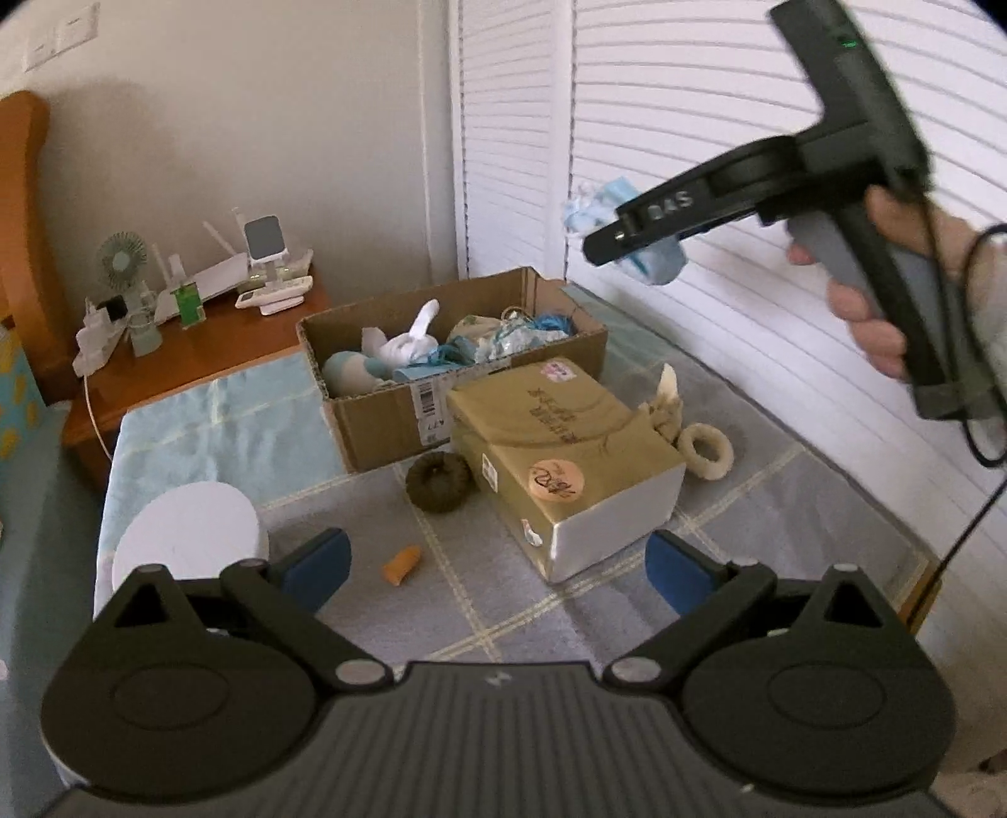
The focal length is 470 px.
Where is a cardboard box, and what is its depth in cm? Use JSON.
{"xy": [389, 424], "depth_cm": 31.7}
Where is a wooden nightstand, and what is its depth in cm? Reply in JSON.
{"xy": [232, 339], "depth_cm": 62.2}
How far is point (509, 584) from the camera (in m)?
0.26
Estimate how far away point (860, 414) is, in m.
0.30
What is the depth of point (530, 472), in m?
0.25
